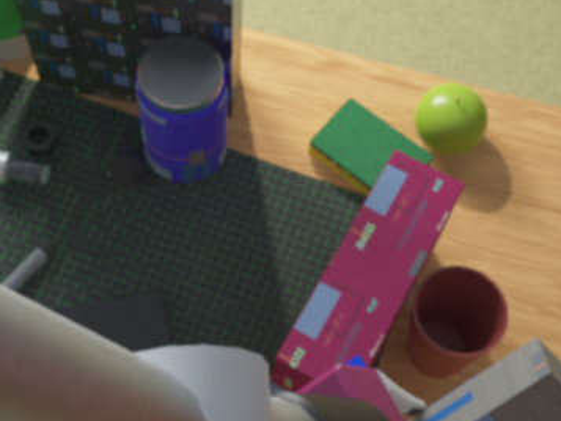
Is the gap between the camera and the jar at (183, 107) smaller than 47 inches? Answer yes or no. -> Yes
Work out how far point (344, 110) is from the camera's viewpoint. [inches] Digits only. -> 41.8
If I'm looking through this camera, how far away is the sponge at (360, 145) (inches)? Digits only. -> 41.2
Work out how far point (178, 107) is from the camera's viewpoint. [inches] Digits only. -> 35.9
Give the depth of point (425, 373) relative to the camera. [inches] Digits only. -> 38.3
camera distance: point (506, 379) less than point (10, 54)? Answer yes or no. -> Yes
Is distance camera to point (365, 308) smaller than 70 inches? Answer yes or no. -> Yes
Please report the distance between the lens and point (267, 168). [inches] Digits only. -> 41.7
